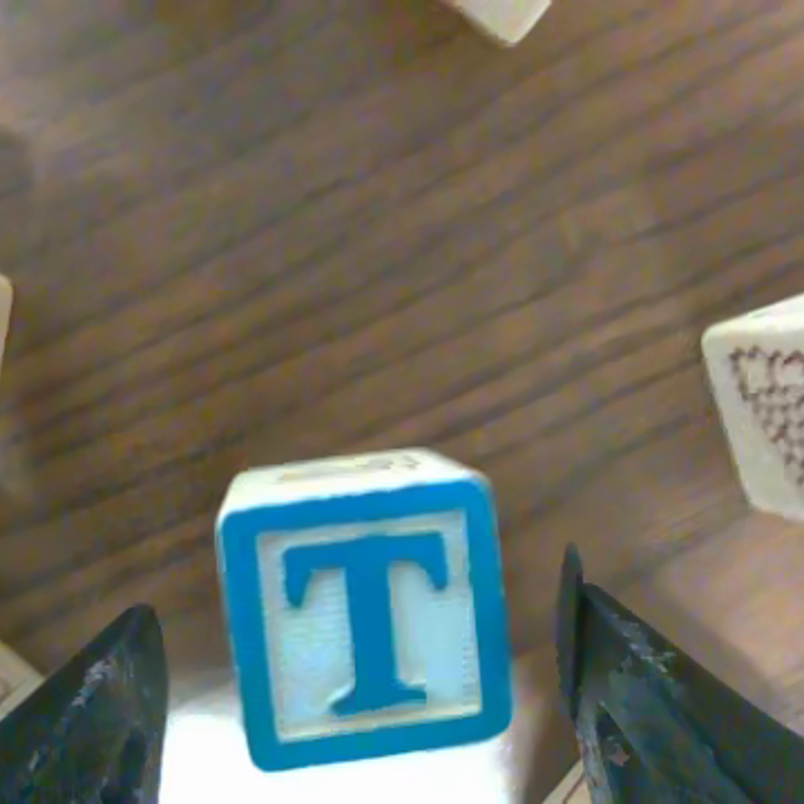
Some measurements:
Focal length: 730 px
The gripper needs to line up with the blue-edged block at (371, 680); what side-to-side move does that take?
Answer:
Right by 0.1 inches.
